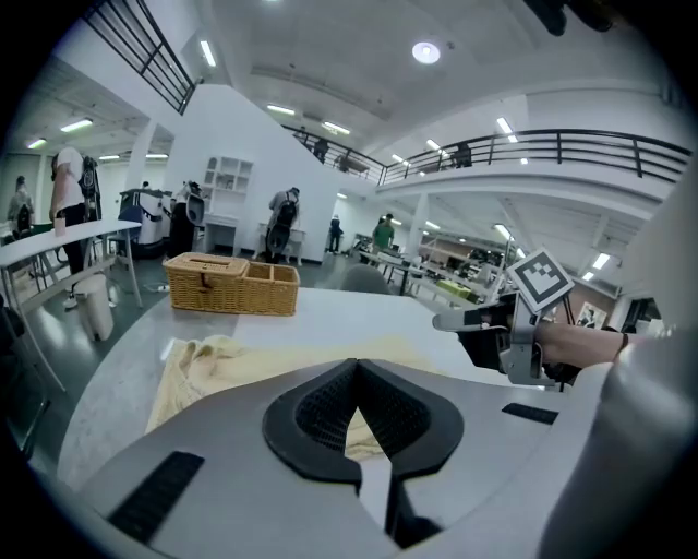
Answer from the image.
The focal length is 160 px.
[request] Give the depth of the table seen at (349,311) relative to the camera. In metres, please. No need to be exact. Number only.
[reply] 0.5
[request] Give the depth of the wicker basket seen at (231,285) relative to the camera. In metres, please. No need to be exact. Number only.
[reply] 0.3
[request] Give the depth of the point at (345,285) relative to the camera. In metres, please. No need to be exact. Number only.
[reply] 0.9
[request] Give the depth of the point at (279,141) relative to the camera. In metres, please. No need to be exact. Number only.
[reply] 2.7
